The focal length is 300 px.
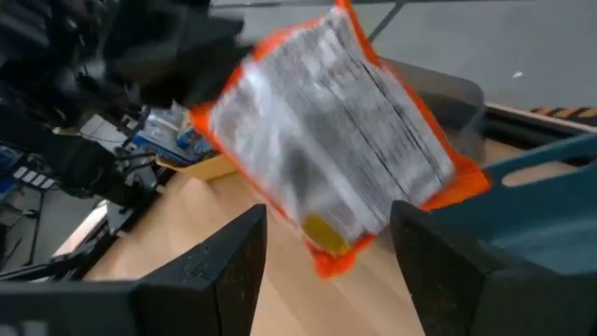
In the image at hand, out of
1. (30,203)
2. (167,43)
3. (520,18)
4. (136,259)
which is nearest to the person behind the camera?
(167,43)

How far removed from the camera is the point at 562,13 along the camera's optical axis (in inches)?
49.65

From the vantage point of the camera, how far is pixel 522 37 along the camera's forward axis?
1301 millimetres

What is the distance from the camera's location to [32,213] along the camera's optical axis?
289.1 cm

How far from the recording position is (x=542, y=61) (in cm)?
119.4

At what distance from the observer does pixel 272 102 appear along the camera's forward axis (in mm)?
146

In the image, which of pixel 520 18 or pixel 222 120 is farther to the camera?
pixel 520 18

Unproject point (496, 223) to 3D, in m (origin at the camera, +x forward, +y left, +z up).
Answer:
(0.223, -0.148, -0.041)

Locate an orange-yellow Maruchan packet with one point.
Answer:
(337, 131)

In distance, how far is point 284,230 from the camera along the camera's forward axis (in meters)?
0.354

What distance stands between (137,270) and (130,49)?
40.9 centimetres

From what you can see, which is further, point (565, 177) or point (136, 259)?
point (136, 259)

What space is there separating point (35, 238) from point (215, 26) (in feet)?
10.616

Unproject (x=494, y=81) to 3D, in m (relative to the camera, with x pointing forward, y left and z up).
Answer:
(1.262, -0.828, 0.365)

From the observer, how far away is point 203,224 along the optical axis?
0.447 m

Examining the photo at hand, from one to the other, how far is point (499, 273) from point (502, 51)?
1622 mm

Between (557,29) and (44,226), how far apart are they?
3646 mm

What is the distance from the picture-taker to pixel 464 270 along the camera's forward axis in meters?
0.065
